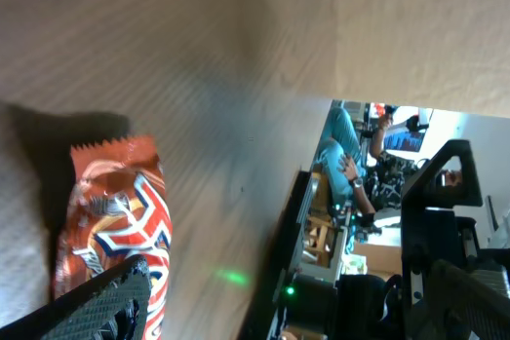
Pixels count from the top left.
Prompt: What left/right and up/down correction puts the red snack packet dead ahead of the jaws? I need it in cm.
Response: left 6.0 centimeters / up 0.4 centimeters

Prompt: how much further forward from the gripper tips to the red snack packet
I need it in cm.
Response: roughly 1.9 centimeters

